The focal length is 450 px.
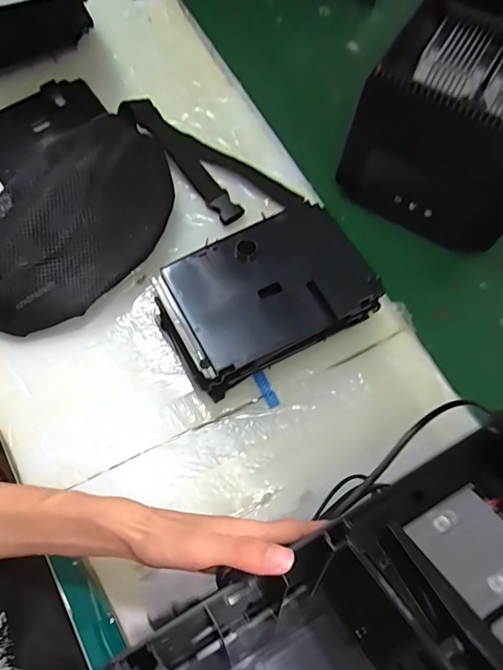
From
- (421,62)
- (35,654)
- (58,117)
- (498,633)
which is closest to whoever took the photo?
(498,633)

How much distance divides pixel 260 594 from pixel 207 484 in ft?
0.380

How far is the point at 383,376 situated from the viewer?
47.6 cm

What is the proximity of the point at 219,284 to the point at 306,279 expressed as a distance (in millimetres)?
82

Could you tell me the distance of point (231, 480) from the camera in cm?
41.4

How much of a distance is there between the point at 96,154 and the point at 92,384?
237mm

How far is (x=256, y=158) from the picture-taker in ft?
1.965

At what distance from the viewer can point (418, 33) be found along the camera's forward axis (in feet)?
1.809

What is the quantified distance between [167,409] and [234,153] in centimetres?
33.3

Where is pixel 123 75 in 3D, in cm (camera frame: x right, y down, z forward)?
(-17.0, -31.4, 65.3)

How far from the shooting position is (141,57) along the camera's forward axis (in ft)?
2.221

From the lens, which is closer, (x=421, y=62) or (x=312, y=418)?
(x=312, y=418)

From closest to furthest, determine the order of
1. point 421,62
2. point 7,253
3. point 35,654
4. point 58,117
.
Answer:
point 35,654, point 7,253, point 421,62, point 58,117

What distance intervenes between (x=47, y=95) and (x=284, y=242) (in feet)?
1.285

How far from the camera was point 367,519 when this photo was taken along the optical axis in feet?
1.023

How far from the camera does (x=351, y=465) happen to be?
426 millimetres

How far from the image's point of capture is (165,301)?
44.3 centimetres

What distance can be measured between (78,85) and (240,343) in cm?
44.1

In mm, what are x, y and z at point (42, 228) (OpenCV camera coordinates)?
(-206, -94, 455)

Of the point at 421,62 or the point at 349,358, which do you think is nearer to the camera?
the point at 349,358

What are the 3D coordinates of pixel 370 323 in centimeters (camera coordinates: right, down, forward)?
(12.5, -0.1, 50.2)

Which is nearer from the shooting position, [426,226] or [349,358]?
[349,358]

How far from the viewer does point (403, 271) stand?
1.867ft
